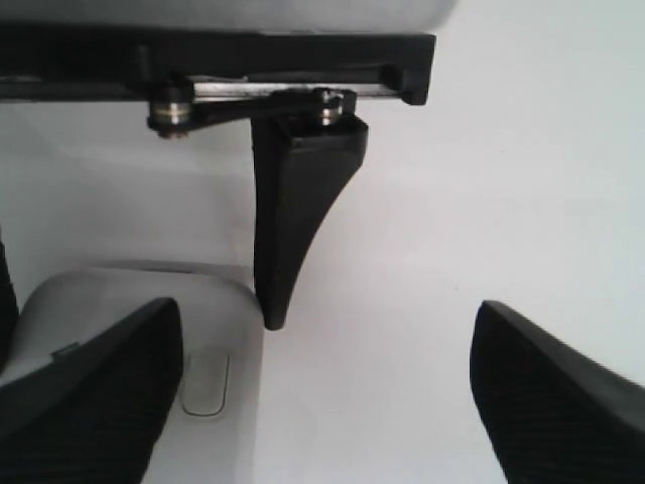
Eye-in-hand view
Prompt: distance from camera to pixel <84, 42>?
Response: 10.3 centimetres

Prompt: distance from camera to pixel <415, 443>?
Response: 17.0 centimetres

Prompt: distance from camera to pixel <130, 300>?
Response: 15.0 centimetres

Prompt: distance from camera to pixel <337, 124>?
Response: 12.6 centimetres

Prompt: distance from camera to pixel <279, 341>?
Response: 17.6 centimetres

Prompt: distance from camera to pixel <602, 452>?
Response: 6.1 centimetres

